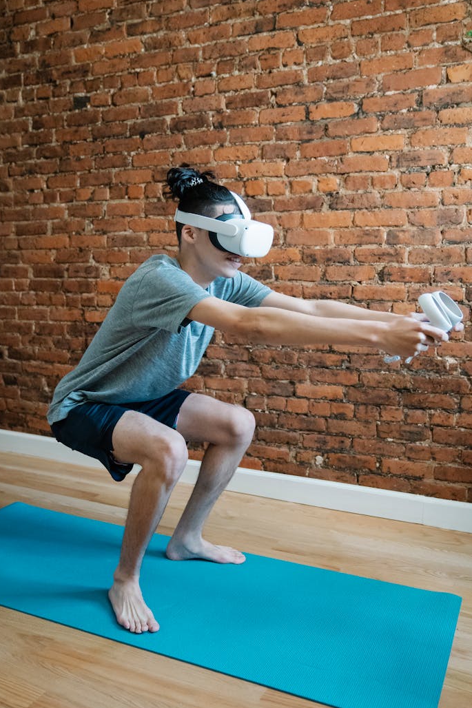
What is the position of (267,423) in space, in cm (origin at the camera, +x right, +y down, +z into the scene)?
(15, 34, 299)

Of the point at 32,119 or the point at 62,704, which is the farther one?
the point at 32,119

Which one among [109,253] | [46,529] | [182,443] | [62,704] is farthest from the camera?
[109,253]

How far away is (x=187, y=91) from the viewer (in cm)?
297

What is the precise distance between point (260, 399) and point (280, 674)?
4.92 feet

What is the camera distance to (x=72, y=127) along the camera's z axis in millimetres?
3300

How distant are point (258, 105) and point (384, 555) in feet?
6.62

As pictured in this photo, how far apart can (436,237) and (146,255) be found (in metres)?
1.43

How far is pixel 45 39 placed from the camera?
3.32 meters

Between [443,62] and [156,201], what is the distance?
56.8 inches

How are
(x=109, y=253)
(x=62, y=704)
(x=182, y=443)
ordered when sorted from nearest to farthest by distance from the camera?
(x=62, y=704) < (x=182, y=443) < (x=109, y=253)

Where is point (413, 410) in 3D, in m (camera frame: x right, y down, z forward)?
(0.77, 0.25, 2.67)

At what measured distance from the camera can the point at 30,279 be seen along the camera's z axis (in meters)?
3.55

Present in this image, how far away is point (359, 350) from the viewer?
9.04 ft

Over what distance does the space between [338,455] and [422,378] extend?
53cm

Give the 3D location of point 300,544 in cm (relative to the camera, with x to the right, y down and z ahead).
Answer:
(26, 76, 246)

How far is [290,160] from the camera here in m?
2.78

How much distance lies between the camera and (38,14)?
10.9 feet

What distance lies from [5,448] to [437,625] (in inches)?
106

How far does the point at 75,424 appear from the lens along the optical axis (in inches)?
80.6

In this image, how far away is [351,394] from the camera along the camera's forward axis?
2.79 m
